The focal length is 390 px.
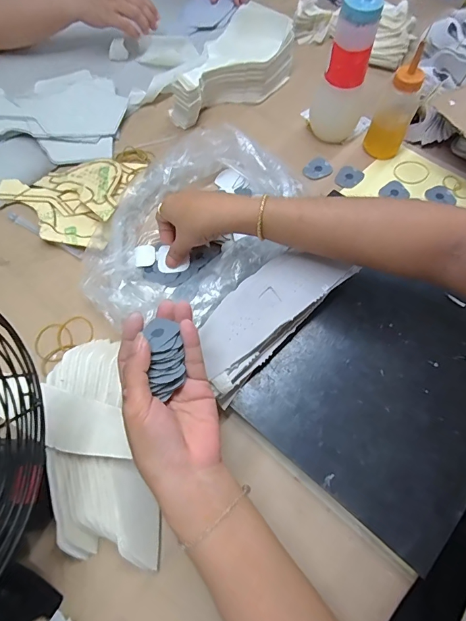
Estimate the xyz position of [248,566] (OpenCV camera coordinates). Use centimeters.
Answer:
(1.1, 17.8, 27.5)

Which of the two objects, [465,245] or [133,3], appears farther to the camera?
[133,3]

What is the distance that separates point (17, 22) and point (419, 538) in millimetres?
893

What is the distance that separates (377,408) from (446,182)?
34.4cm

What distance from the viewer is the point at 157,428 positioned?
28.2 centimetres

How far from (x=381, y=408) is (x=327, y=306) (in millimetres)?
119

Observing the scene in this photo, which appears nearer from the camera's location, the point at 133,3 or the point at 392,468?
the point at 392,468

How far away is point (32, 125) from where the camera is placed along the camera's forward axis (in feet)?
1.900

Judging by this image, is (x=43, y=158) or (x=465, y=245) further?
(x=43, y=158)

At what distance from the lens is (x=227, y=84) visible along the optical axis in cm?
59.9

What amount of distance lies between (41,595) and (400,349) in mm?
405

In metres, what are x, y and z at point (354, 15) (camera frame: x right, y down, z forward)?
(0.134, -0.325, 0.435)

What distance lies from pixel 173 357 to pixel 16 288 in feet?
0.923

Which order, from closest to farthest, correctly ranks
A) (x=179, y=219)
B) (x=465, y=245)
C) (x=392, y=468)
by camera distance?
(x=465, y=245) → (x=392, y=468) → (x=179, y=219)

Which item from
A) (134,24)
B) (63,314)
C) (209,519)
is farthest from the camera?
(134,24)

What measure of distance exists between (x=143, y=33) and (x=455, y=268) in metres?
0.629

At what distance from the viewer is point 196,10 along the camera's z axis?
735mm

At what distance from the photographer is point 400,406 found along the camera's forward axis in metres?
0.387

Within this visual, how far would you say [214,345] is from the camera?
37.9cm

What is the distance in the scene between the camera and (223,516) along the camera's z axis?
0.280m

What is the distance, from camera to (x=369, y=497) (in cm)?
35.4

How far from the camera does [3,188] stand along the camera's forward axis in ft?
1.791

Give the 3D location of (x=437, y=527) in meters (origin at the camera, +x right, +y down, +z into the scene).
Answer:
(0.177, 0.188, 0.341)
